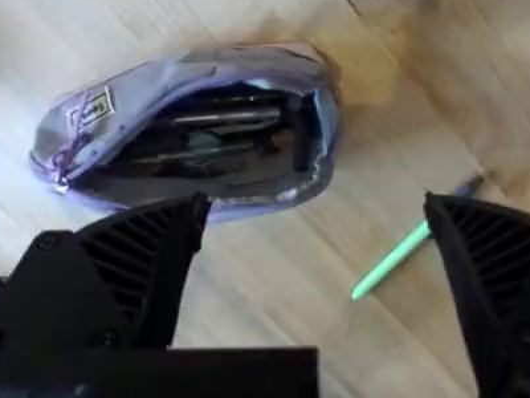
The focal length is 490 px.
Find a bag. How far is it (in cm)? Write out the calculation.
Location: (210, 122)
Edge pixels: (33, 148), (339, 125)
Apparent size = √((339 − 33)² + (148 − 125)²) = 307 px
Real size ≈ 20.9 cm
Distance = focal length × real size / apparent size = 490 × 20.9 / 307 = 33.4 cm
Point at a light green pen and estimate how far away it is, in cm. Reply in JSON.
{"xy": [392, 255], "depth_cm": 39.5}
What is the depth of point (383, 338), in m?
0.432
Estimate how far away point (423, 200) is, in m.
0.380
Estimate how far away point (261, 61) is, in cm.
29.8
